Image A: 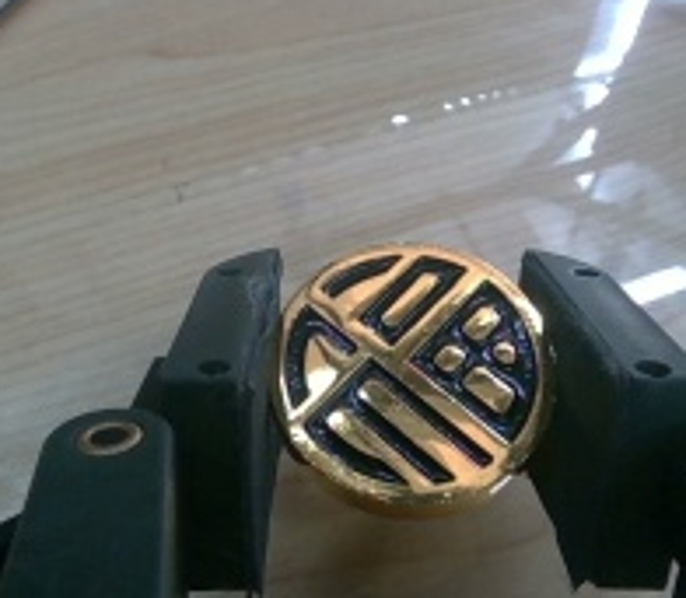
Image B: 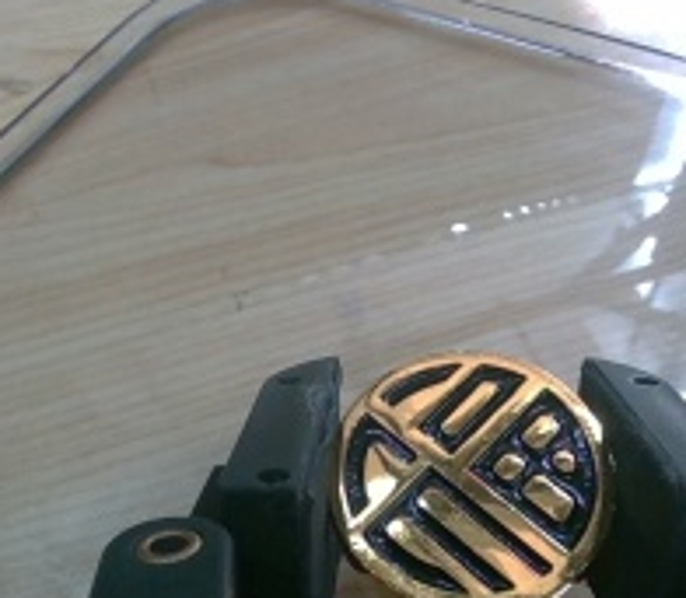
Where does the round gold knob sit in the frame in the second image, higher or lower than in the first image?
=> lower
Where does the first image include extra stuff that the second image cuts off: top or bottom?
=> bottom
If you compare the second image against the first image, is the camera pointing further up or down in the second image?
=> up
